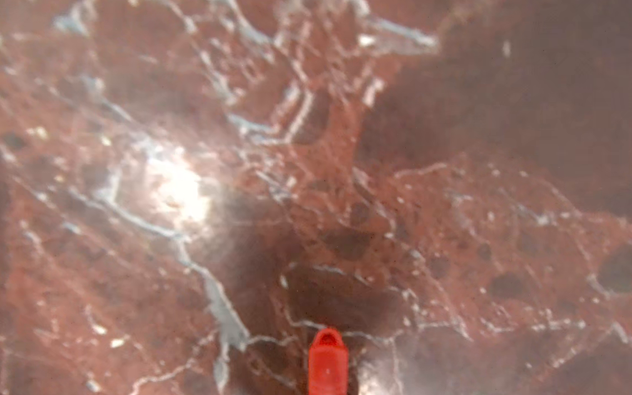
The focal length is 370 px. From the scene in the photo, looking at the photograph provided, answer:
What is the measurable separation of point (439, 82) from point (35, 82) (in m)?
0.07

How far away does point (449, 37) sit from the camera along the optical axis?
67mm

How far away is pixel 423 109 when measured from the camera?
0.233 ft

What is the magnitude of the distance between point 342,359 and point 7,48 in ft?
0.28

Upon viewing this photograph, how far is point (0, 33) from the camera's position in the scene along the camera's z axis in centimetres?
6.7

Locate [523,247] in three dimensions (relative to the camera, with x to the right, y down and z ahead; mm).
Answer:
(45, 10, 79)

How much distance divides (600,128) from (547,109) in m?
0.01

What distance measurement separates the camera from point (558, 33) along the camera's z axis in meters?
0.07

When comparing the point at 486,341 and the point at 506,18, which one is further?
the point at 486,341

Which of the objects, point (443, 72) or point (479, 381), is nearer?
point (443, 72)

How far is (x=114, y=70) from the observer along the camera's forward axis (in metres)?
0.07

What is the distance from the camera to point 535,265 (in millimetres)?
81

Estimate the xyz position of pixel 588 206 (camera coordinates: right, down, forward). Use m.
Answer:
(0.057, 0.002, 0.077)

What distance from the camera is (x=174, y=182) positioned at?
7.5 centimetres

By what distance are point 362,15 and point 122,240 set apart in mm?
63

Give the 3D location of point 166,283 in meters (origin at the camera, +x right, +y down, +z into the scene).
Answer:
(-0.032, 0.018, 0.082)

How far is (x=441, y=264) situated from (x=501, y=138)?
27 millimetres

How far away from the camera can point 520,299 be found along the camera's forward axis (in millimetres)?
83

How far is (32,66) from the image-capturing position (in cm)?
6.9

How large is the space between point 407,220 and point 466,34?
0.03 meters
